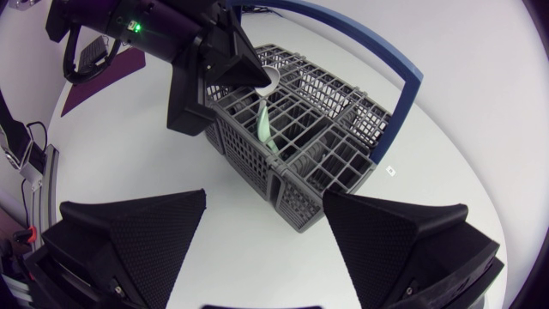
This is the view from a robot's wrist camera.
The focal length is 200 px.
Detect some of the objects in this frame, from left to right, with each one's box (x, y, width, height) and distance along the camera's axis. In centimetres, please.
1. maroon mat: [61, 48, 85, 69]; 49.4 cm
2. blue frame: [227, 0, 196, 164]; 9.7 cm

